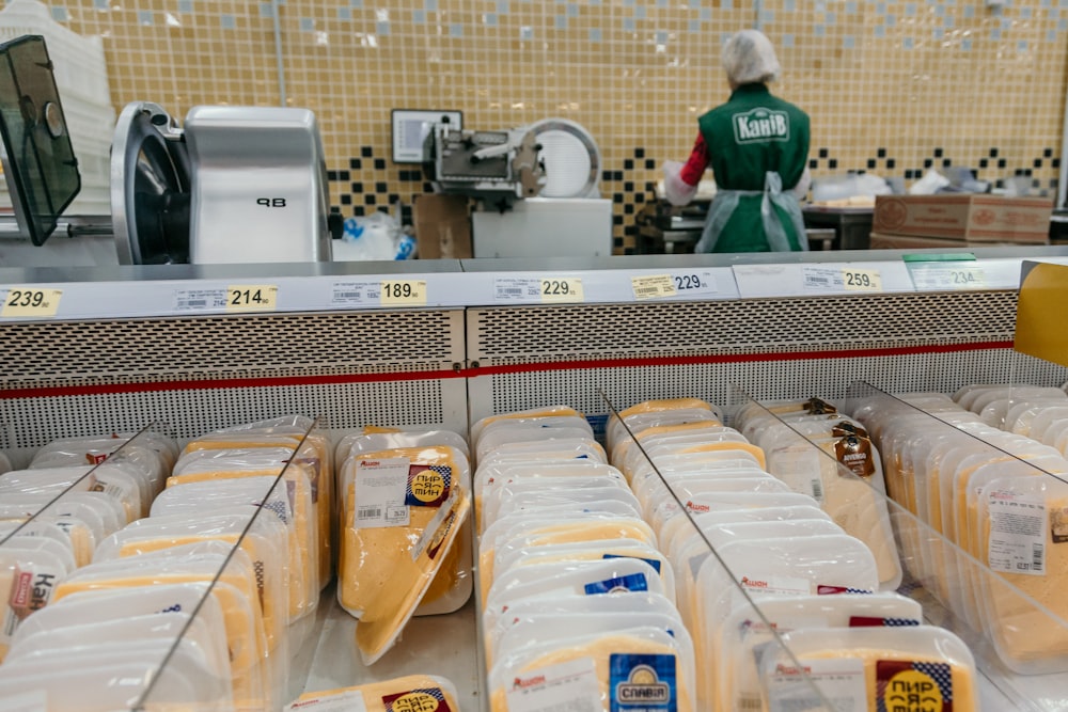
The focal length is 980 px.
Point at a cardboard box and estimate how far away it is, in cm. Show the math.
Location: (966, 217)
Edges: (874, 215), (1049, 221)
Apparent span = sqrt((1049 - 874)^2 + (221 - 215)^2) = 175 px
Actual span ≈ 52.6 cm
Distance = focal length * actual span / apparent span = 980 * 52.6 / 175 = 294.6 cm
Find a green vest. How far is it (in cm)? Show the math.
Location: (751, 157)
Edges: (751, 251), (757, 84)
Apparent span = sqrt((757 - 751)^2 + (251 - 84)^2) = 167 px
Actual span ≈ 58.1 cm
Distance = focal length * actual span / apparent span = 980 * 58.1 / 167 = 340.9 cm
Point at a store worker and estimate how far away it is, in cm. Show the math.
Location: (748, 158)
Edges: (745, 250), (752, 30)
Apparent span = sqrt((752 - 745)^2 + (250 - 30)^2) = 220 px
Actual span ≈ 77.6 cm
Distance = focal length * actual span / apparent span = 980 * 77.6 / 220 = 345.7 cm
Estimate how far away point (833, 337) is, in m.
1.92
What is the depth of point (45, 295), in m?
1.59
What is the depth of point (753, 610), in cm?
134.3
